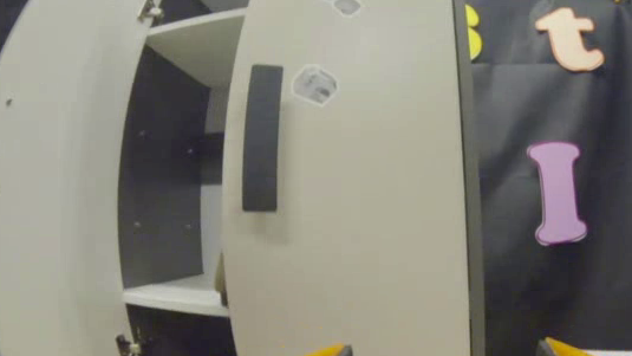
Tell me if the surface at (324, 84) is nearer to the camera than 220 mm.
No.
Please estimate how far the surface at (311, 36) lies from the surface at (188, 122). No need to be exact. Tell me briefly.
399 mm
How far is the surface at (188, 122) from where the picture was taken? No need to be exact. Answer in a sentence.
It's about 724 mm away.
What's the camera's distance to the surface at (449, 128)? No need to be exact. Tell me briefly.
Estimated at 392 mm.
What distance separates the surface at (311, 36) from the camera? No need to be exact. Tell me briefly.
Around 417 mm.
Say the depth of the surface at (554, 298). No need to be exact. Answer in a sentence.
It's roughly 759 mm from the lens.
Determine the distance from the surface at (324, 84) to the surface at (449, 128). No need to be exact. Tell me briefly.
Best guess: 149 mm.
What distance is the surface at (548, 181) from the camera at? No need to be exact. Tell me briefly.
Around 796 mm.
